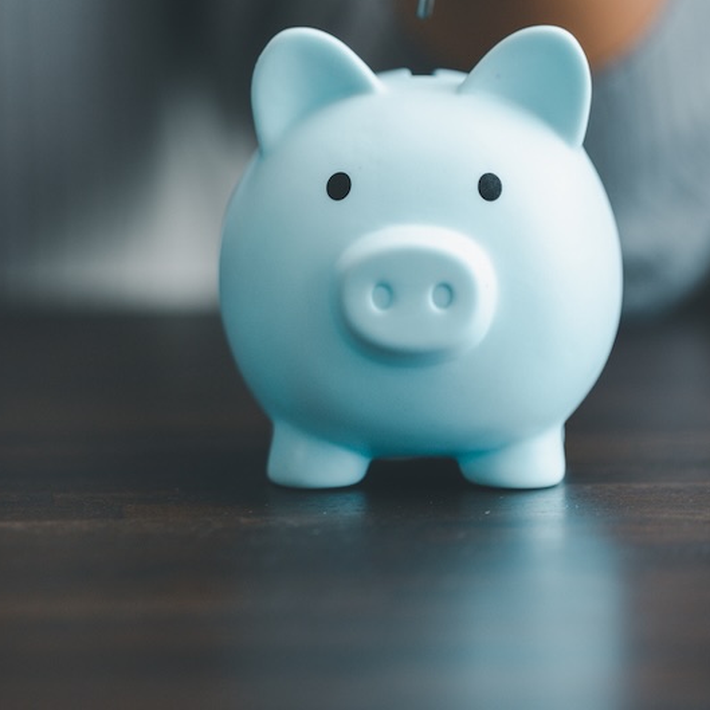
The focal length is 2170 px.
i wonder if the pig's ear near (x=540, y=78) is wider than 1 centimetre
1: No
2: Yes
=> 2
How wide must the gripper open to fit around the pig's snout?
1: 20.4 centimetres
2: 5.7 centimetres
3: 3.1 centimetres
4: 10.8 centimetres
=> 3
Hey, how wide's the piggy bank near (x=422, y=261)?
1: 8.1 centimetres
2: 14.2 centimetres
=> 1
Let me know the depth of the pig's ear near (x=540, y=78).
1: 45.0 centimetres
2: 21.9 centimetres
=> 1
